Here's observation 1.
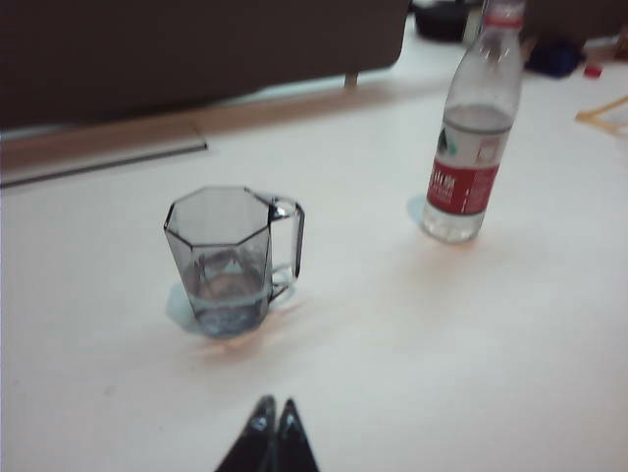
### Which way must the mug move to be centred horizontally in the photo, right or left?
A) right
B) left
A)

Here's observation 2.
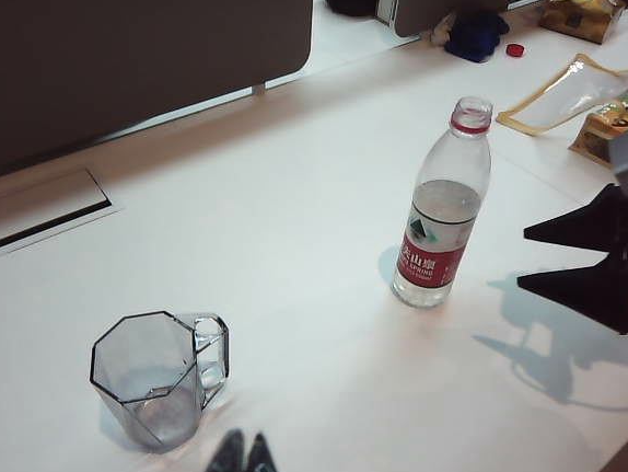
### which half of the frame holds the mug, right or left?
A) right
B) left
B)

